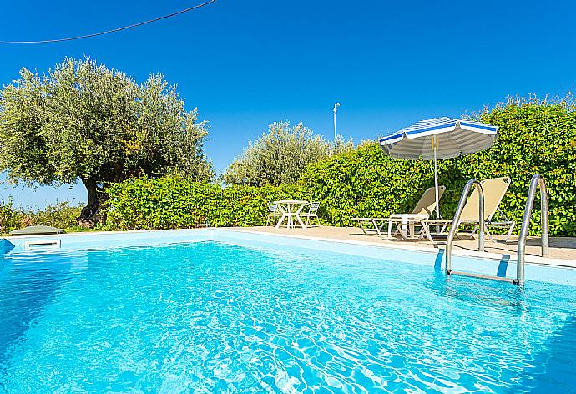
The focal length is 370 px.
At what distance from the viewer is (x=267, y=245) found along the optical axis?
8.47 metres

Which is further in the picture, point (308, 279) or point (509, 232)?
point (509, 232)

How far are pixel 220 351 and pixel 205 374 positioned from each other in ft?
1.02

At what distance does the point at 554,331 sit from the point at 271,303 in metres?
2.35

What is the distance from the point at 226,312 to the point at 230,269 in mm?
2264

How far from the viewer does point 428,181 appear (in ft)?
29.0

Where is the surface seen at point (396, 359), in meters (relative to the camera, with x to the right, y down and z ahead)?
(0.69, 1.03, 2.32)

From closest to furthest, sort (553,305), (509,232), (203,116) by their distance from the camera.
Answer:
(553,305) → (509,232) → (203,116)

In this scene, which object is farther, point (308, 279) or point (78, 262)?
point (78, 262)

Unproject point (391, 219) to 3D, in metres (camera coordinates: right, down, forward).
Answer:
(1.89, 0.41, 6.70)

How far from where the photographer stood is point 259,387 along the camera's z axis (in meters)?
2.00

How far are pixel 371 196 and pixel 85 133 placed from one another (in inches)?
388

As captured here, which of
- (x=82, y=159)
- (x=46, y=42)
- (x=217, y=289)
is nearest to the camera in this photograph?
(x=217, y=289)

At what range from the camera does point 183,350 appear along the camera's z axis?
2.52 metres

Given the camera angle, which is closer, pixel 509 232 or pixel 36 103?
pixel 509 232

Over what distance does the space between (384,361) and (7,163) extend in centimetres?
1471

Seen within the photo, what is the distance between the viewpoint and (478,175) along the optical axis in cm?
791

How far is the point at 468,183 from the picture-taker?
15.5 feet

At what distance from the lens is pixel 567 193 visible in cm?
662

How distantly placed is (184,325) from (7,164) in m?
13.2

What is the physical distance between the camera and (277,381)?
2.07 metres

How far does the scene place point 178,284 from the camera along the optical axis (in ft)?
15.0

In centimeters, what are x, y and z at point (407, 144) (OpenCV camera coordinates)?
(247, -108, 755)
